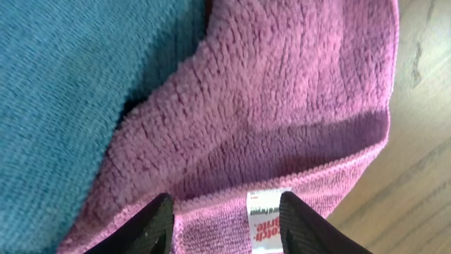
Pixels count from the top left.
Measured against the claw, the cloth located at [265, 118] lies right.
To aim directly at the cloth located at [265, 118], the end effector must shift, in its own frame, up.
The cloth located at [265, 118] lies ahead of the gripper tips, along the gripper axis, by 27 mm.
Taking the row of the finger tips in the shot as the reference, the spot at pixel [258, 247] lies below it.
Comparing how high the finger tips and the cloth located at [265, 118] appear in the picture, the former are lower.
